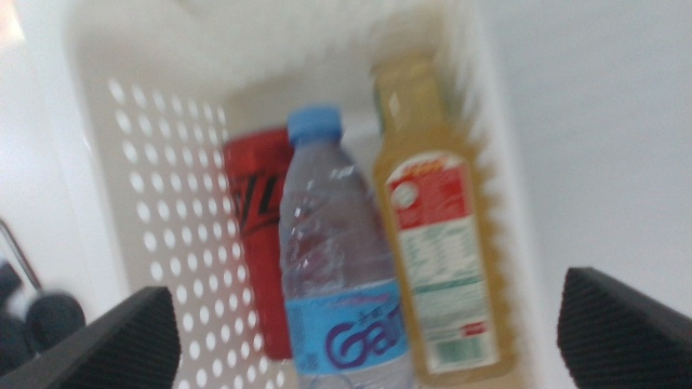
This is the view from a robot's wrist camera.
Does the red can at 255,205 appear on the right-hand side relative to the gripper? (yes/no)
no
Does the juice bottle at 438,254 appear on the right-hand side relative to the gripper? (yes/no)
yes
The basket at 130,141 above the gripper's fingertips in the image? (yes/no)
yes
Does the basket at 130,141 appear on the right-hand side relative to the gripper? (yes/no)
no
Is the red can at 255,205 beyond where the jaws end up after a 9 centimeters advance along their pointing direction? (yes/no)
yes
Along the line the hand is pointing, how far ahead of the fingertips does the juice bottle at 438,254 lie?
around 12.7 centimeters
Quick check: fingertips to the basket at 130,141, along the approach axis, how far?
around 14.3 centimeters
